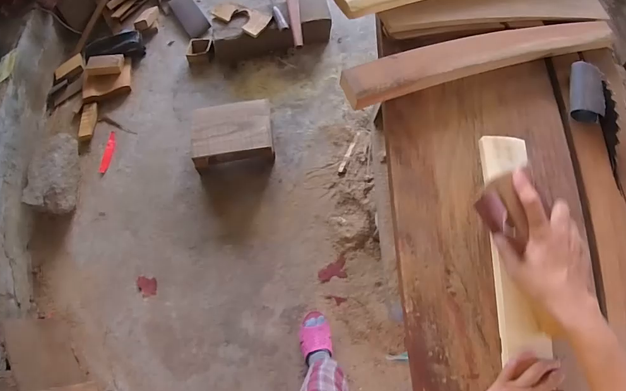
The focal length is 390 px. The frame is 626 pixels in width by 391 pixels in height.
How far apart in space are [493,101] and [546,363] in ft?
1.21

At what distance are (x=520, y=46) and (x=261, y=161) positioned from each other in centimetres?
100.1

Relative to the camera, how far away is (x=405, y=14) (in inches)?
19.96

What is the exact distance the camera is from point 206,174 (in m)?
1.36

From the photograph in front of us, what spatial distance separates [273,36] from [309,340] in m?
1.13

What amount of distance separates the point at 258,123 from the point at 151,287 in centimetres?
67.5

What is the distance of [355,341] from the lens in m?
1.22

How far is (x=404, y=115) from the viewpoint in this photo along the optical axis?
490 mm

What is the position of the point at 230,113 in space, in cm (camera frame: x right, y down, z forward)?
(-29.0, -27.6, 128.6)

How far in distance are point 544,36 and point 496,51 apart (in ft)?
0.40

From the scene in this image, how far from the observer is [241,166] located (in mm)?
1363

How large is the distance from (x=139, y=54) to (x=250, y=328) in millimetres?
1247

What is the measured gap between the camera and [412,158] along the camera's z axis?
47.2 centimetres

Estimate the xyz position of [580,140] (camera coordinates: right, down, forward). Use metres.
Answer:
(0.414, -0.099, 0.503)

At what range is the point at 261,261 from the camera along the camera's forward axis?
1314mm

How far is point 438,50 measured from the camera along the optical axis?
1.652 feet

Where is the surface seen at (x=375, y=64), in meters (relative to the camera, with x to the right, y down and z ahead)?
(0.072, -0.167, 0.472)

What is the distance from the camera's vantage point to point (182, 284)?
1.28 metres
